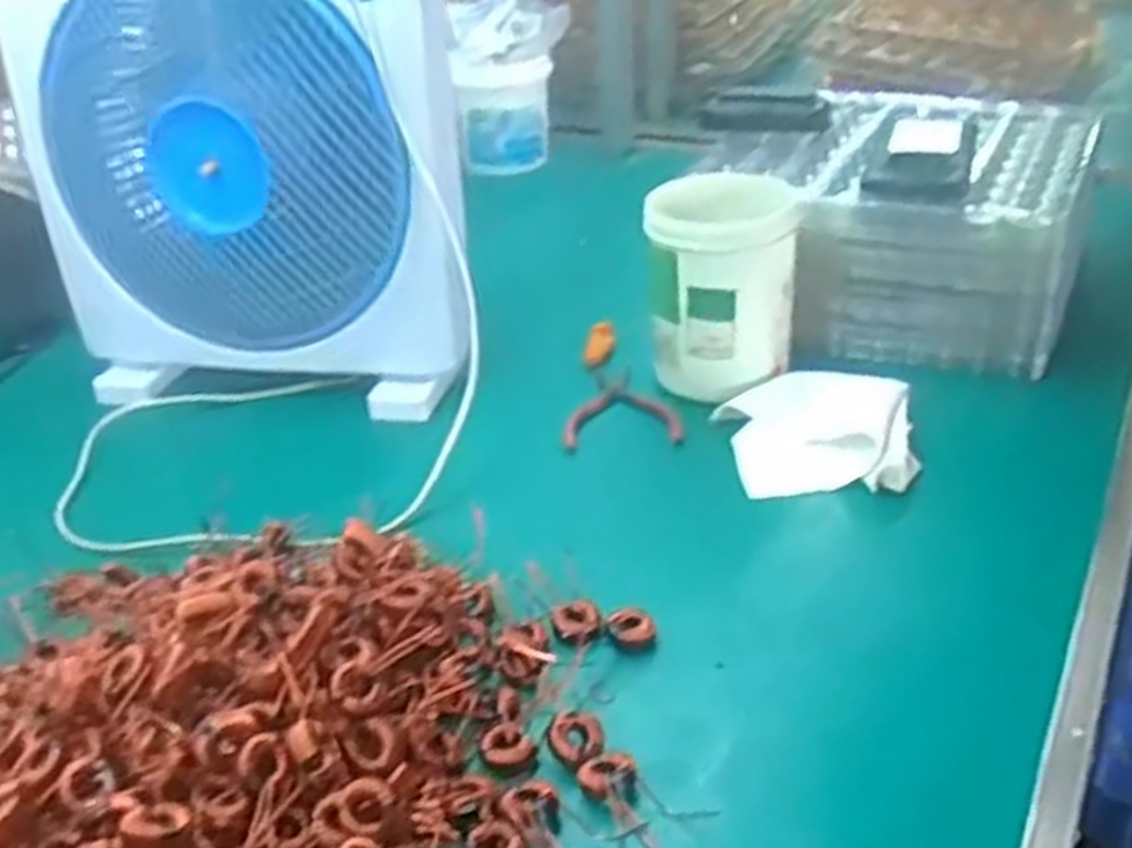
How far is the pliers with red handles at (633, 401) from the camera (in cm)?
83.7
